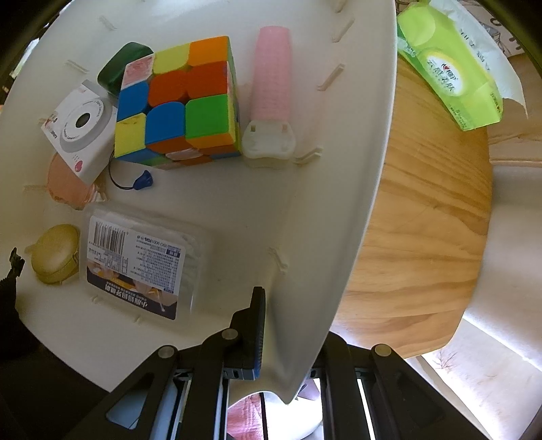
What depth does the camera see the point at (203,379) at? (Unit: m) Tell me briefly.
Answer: Maybe 0.054 metres.
